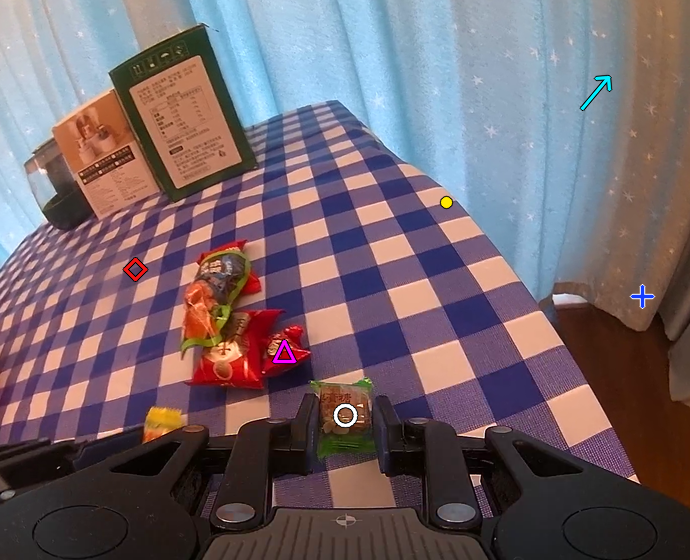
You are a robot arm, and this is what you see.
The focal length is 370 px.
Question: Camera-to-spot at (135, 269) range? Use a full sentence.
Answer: The spot at (135, 269) lies at roughly 36 centimeters from the camera.

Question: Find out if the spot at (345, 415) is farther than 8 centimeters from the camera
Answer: yes

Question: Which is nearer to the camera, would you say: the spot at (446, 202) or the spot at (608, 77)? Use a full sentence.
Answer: Between the spot at (446, 202) and the spot at (608, 77), the lens is nearest to the spot at (446, 202).

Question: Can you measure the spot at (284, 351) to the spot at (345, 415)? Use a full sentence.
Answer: In the real scene, the spot at (284, 351) and the spot at (345, 415) are separated by 9 centimeters, point to point.

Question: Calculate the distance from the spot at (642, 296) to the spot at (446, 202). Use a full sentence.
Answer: A string stretched from the spot at (642, 296) to the spot at (446, 202) would measure 100 centimeters.

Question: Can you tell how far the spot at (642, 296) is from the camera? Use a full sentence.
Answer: In camera coordinates, the spot at (642, 296) has a depth of 89 centimeters.

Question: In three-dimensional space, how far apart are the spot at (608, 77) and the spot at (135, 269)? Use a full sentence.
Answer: The spot at (608, 77) and the spot at (135, 269) sit about 96 centimeters from each other.

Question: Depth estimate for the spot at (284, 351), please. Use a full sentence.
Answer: In camera coordinates, the spot at (284, 351) has a depth of 21 centimeters.

